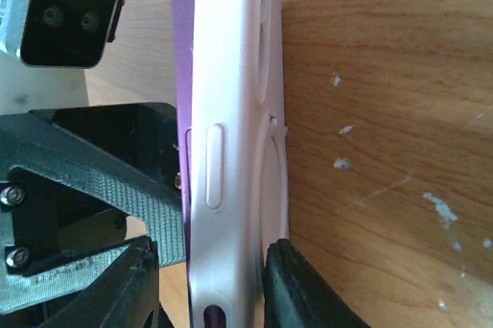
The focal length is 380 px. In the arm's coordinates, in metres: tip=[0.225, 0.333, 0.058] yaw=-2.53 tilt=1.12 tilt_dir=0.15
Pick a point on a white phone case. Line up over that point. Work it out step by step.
White phone case: at (233, 136)
Spot straight below the gripper: (355, 219)
Gap right in the image ≈ 0.017 m, after correcting for the viewing angle (in raw pixels, the point is left of the landing spot)
Gap up in the image ≈ 0.031 m
Image right, in the arm's axes = (cos(yaw), sin(yaw)) = (cos(-2.53), sin(-2.53)) = (-0.819, -0.574)
Image up, in the arm's axes = (-sin(yaw), cos(yaw)) = (0.574, -0.819)
Move = gap right · image right + gap up · image up = 0.017 · (-0.819, -0.574) + 0.031 · (0.574, -0.819) = (0.004, -0.035) m
Goal = tip + move = (0.225, 0.333) + (0.004, -0.035) = (0.229, 0.298) m
Distance to move = √(0.004² + (-0.035)²) = 0.035 m
Lined up already (within 0.02 m)? 0.035 ≥ 0.02, so no
